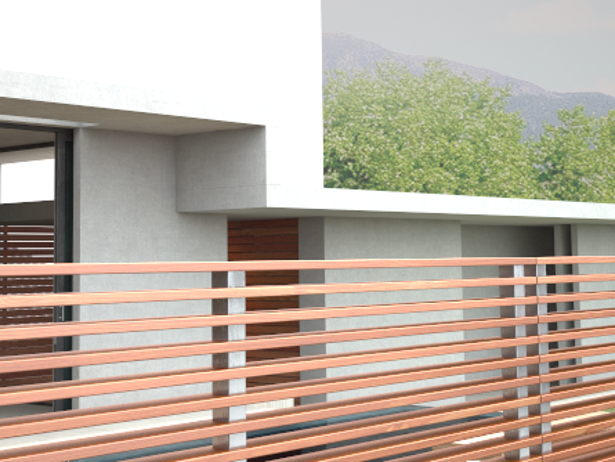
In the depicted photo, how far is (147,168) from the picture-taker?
1437 cm

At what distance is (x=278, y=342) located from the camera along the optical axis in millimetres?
4115

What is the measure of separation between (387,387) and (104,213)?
225 inches

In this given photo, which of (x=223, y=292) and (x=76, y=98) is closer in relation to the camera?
(x=223, y=292)

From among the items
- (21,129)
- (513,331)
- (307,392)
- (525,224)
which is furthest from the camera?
(525,224)

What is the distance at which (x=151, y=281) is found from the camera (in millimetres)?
14389

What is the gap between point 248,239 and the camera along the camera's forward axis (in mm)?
18056

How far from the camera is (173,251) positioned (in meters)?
14.7

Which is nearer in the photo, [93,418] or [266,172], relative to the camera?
[93,418]

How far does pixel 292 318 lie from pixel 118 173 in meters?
10.1

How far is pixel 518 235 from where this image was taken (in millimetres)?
23310

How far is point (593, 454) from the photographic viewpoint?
594 cm

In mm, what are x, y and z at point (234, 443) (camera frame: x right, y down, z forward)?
(-235, 679, 3998)

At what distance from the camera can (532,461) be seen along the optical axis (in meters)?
5.30

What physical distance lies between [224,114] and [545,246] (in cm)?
1224

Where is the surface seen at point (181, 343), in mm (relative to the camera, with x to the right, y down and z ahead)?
(-398, 354, 3913)

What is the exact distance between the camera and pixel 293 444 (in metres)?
4.16

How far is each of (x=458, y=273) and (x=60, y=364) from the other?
630 inches

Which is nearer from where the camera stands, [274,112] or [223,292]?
[223,292]

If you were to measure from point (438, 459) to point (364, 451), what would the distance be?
1.48ft

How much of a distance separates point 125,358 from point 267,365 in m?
0.61

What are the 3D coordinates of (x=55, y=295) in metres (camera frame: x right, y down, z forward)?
(-0.70, 0.18, 3.44)

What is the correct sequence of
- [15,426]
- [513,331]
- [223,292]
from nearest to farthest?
[15,426], [223,292], [513,331]
